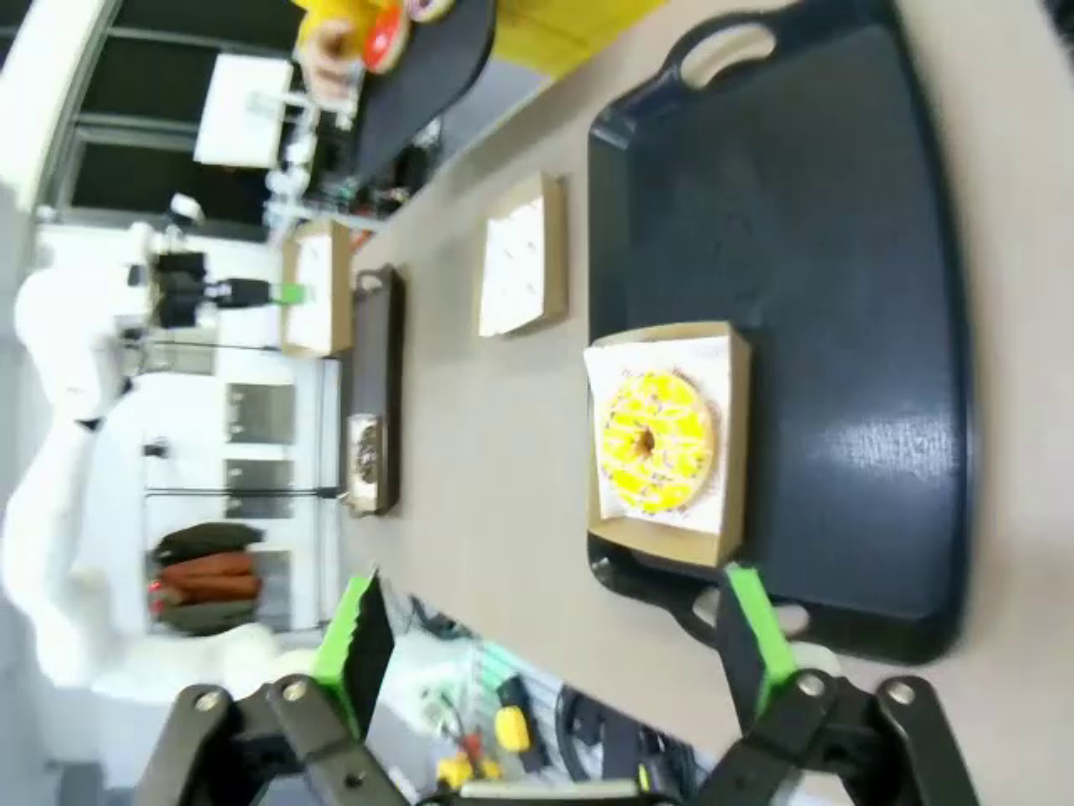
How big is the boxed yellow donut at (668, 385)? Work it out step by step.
Physical size: about 14.9 cm
Opposite edges: (667, 326), (667, 558)
Size in the image = 558 - 326 = 232 px
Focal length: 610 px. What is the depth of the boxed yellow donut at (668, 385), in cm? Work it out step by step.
Depth = focal length * physical size / size in the image = 610 * 14.9 / 232 = 39.2 cm
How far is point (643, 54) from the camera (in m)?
0.462
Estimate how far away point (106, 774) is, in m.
2.898
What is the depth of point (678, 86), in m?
0.406
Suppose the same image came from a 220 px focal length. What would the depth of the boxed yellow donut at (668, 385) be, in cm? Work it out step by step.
Depth = focal length * physical size / size in the image = 220 * 14.9 / 232 = 14.1 cm
